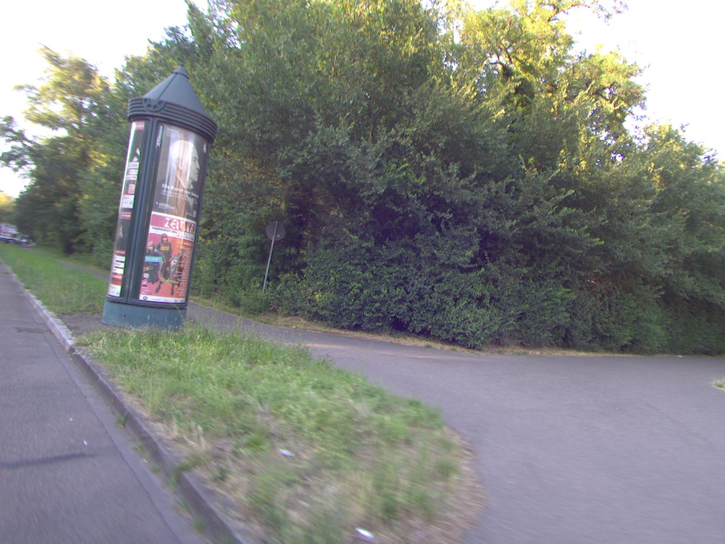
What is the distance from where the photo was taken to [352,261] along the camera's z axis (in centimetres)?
1337

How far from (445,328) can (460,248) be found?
2144mm

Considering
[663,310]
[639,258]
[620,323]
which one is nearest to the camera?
[639,258]

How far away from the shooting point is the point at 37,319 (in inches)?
386

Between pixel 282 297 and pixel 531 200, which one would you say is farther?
pixel 282 297

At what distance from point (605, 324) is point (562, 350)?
2.55 metres

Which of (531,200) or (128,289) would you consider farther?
(531,200)

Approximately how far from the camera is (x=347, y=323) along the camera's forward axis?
41.8 ft

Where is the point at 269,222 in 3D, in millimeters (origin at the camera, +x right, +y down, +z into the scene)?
(-3168, -1624, 15625)

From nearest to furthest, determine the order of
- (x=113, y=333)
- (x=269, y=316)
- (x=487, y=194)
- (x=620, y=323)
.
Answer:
(x=113, y=333), (x=487, y=194), (x=269, y=316), (x=620, y=323)

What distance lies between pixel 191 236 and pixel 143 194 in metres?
1.23

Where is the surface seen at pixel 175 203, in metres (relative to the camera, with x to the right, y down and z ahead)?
(-3.77, -1.32, 9.32)

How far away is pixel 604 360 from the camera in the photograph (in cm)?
1555

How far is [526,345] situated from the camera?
13.6 meters

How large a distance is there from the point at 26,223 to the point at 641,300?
55196 millimetres

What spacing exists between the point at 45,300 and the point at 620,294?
20009mm

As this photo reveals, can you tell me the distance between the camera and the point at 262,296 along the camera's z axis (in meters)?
14.4

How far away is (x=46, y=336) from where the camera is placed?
8134mm

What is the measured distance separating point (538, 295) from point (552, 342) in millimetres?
1683

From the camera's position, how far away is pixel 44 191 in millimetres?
46616

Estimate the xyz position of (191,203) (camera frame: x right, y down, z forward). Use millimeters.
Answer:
(-3555, -1377, 9657)

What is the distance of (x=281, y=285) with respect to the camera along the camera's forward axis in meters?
14.2
